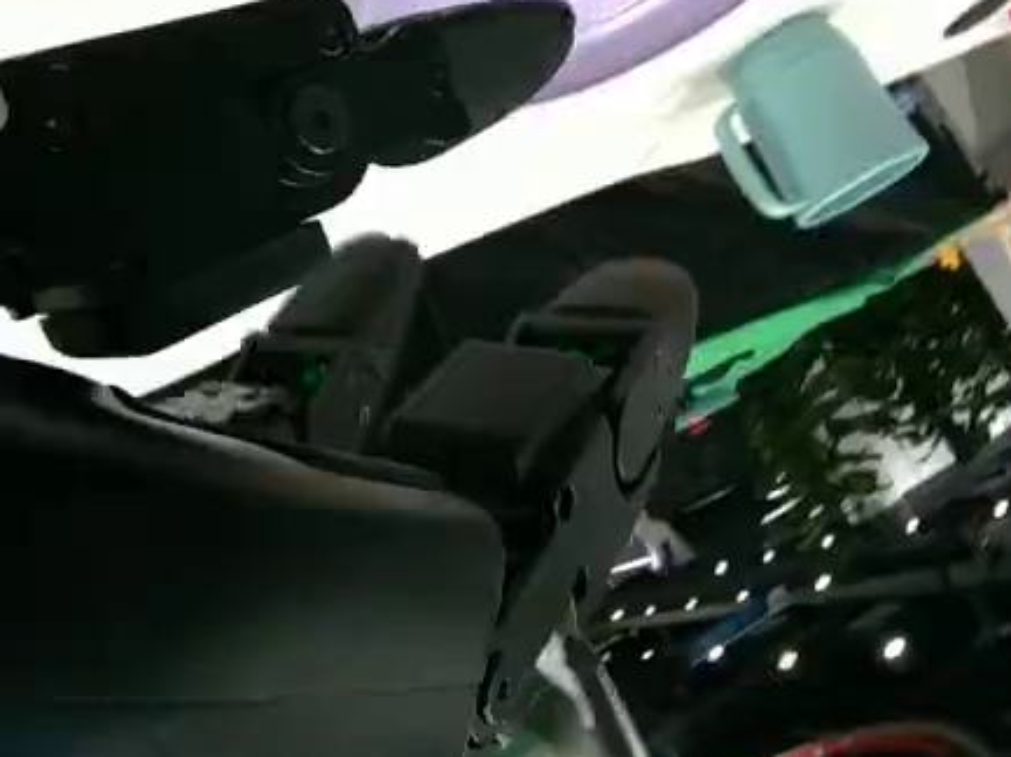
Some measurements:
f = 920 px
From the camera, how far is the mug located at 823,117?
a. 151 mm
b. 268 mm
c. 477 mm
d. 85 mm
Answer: c
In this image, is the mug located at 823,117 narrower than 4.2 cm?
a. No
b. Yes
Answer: a
